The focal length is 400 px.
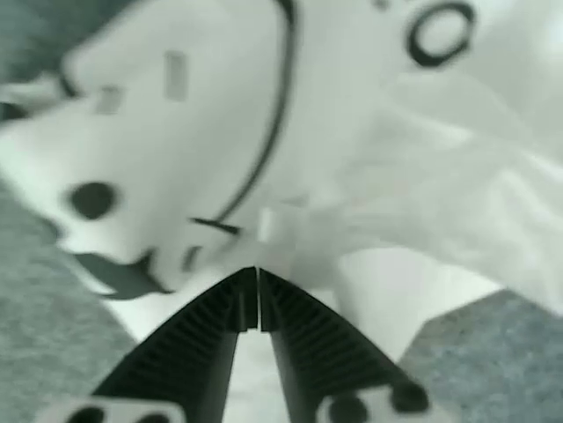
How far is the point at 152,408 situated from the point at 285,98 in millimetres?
86

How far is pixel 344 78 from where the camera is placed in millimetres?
118

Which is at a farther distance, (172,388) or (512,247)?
(512,247)

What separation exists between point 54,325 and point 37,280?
0.081 ft

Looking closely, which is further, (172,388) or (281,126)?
(281,126)

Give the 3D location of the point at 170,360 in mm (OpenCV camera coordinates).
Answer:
(-24, 35, 94)

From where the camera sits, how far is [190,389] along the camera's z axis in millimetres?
87

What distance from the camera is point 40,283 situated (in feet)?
0.44

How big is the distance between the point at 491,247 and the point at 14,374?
0.20 metres

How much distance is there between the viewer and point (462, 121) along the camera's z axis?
12.6 centimetres

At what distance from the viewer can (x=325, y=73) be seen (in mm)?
116

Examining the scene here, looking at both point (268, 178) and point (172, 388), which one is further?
point (268, 178)

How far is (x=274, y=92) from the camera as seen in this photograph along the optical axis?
4.64 inches

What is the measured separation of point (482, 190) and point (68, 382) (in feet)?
0.60

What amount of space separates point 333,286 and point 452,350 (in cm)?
5.4

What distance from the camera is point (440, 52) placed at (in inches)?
4.64

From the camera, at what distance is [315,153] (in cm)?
12.8

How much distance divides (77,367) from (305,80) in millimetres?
144

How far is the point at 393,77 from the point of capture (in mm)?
120

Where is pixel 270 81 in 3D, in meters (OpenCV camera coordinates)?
(-0.001, -0.037, 0.116)

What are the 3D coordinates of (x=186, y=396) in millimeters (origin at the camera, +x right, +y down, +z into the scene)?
(-19, 39, 85)
